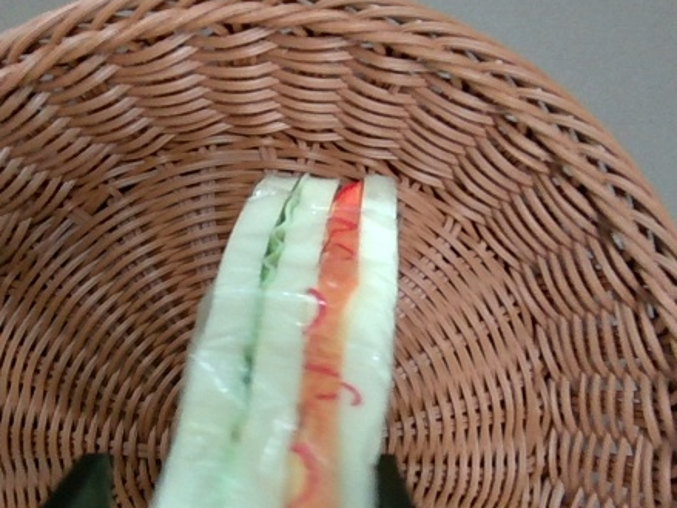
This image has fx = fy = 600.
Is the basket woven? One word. Yes
Pick the nearer of the spot at pixel (336, 284) and the spot at pixel (244, 482). the spot at pixel (244, 482)
Compute the norm of the vector from the spot at pixel (67, 235) to the sandwich at (298, 352). 10.3cm
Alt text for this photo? A plastic-wrapped sandwich with green and orange-red fillings lies in a woven brown basket.
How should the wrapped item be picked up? Grip it gently across its sides, without squeezing hard enough to crush it or tear the clear wrap.
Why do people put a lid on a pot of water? A lid traps heat and steam, so the water boils faster.
Estimate the camera's range to the sandwich at (298, 352). 16.3cm
